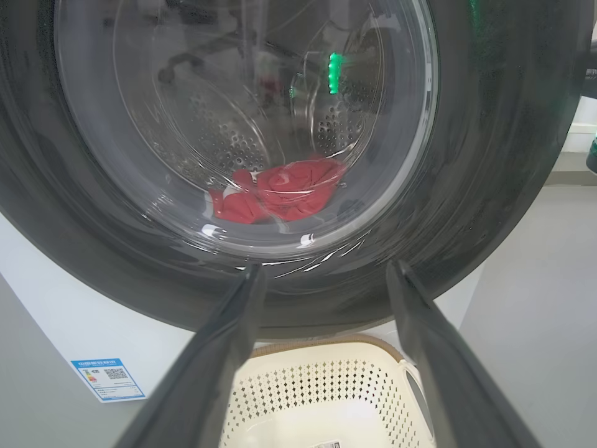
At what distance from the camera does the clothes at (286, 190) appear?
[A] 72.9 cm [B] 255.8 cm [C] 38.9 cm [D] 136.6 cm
C
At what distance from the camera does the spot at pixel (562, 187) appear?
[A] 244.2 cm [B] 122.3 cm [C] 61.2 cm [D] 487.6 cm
B
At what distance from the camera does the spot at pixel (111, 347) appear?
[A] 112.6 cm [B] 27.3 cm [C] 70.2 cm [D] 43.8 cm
D
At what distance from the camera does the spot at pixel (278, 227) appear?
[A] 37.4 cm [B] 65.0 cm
A
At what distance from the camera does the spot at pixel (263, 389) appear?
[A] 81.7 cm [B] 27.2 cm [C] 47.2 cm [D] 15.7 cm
C
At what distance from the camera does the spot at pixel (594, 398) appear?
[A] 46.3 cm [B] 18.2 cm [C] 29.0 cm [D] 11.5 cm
A
